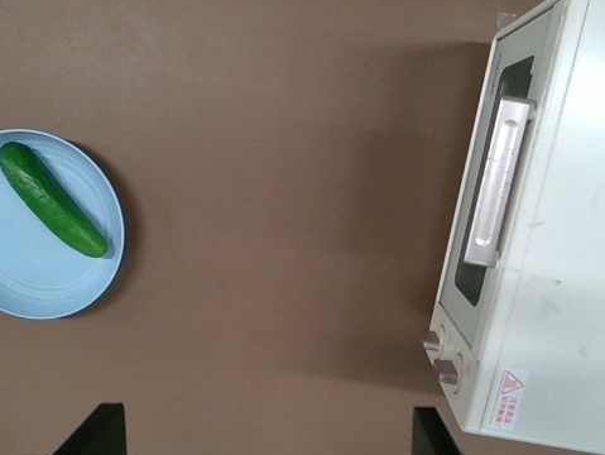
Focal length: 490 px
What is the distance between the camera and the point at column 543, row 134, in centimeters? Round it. 36 centimeters
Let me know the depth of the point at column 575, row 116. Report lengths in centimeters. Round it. 35 centimeters
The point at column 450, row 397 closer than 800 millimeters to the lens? Yep
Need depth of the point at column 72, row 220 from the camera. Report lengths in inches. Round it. 22 inches
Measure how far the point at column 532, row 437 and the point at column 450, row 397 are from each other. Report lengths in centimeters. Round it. 7 centimeters
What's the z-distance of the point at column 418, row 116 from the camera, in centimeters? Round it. 56 centimeters
